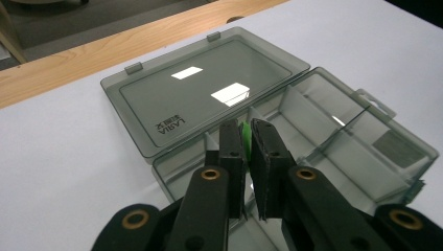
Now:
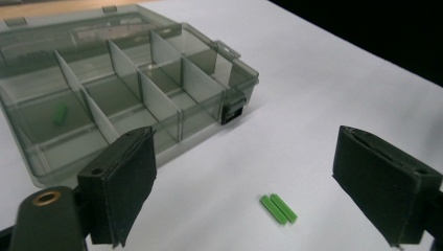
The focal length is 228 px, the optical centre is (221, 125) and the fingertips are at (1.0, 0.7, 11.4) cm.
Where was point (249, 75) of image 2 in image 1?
[421, 151]
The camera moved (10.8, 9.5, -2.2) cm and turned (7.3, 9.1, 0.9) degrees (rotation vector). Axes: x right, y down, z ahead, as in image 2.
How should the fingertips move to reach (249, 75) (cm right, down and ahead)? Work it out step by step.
Same point in image 1: (421, 151)
Lens distortion: small
With the camera's turn undone = (421, 151) rotated by (-7.3, -9.1, -0.9) degrees = (368, 174)
Disparity in x = 368 - 249 = 119 px
Pixels from centre = 368 - 221 = 147 px
Depth = (focal length × move right - pixels from centre × move ahead) / disparity = (228 × 10.8 - 147 × (-2.2)) / 119 = (2462.4 - (-323.4)) / 119 = 2785.8 / 119 = 23.4 cm
Right of the camera = (x - centre x) × depth / focal length = (249 - 221) × 23.4 / 228 = 2.9 cm
Down from the camera = (y - centre y) × depth / focal length = (75 - 125) × 23.4 / 228 = -5.1 cm
From the fingertips = (right, down, depth) - fingertips = (2.9, -5.1, 23.4) - (1.0, 0.7, 11.4) = (1.9, -5.8, 12.0) cm
Between the fingers? no
